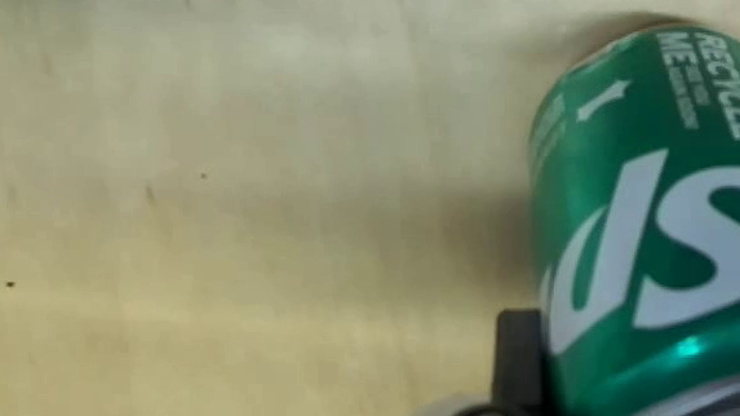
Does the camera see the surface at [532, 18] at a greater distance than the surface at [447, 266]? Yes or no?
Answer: No
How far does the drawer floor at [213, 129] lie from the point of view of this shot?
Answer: 22.7 centimetres
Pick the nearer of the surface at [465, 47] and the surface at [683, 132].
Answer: The surface at [683, 132]
